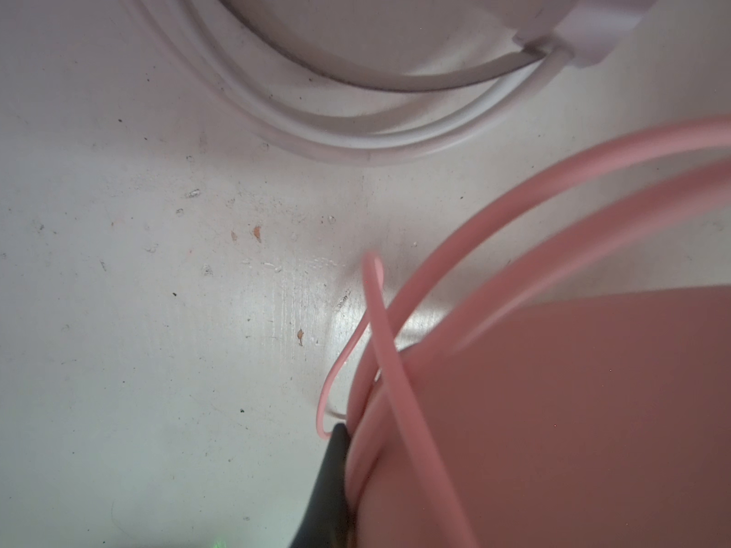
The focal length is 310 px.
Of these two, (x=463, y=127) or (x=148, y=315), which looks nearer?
(x=463, y=127)

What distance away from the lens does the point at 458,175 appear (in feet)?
0.522

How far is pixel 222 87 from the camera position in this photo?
0.442 feet

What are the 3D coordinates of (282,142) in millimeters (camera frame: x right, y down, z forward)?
(-40, -59, 145)

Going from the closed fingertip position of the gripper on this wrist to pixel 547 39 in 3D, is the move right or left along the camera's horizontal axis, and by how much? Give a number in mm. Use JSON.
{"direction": "right", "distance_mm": 61}

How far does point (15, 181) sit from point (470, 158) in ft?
0.729

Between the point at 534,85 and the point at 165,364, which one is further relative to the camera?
the point at 165,364

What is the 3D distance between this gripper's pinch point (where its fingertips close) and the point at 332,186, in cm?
11.0

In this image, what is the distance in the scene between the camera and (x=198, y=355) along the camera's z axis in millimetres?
185

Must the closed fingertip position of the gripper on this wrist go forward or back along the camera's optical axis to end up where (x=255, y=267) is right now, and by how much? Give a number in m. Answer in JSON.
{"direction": "forward", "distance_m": 0.072}

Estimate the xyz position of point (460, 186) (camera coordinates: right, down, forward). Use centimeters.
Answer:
(4.9, -4.3, 16.1)

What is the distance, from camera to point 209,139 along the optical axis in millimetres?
142

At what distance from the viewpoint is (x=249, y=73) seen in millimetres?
133

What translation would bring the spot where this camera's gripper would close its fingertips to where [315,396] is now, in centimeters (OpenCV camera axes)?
(-2.9, 2.6, 10.9)

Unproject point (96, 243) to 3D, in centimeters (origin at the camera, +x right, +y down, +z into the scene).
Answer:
(-14.1, -1.5, 15.5)

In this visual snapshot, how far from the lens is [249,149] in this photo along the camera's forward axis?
0.475ft

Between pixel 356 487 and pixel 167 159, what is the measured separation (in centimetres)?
15.3

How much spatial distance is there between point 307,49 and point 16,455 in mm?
304

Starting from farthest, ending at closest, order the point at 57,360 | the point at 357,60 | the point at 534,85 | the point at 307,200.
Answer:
1. the point at 57,360
2. the point at 307,200
3. the point at 357,60
4. the point at 534,85

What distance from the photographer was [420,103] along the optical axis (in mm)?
144

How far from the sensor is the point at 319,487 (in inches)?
2.73

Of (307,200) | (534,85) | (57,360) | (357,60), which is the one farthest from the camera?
(57,360)

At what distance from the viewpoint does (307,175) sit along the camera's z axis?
0.152 metres

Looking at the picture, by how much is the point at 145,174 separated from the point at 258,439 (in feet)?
0.560

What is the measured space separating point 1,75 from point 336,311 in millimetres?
181

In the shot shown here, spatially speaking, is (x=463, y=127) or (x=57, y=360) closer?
(x=463, y=127)

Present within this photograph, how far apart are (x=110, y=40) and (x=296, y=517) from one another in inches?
12.08
